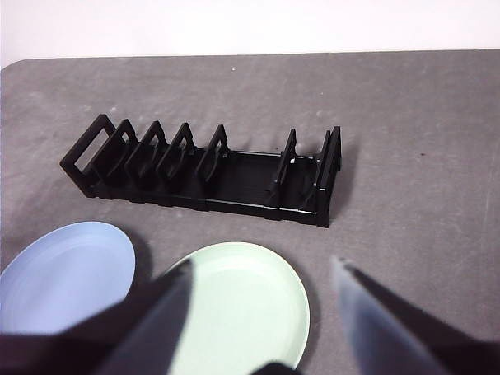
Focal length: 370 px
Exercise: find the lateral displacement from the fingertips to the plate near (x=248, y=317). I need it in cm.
2.5 cm left
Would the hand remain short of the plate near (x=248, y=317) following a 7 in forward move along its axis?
Yep
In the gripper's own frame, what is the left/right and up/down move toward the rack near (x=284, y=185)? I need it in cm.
2.2 cm right, 11.0 cm down
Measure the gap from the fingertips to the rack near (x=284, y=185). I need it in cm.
41.3 cm
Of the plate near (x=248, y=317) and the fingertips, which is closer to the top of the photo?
The fingertips
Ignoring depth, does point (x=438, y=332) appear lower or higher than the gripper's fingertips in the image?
Lower
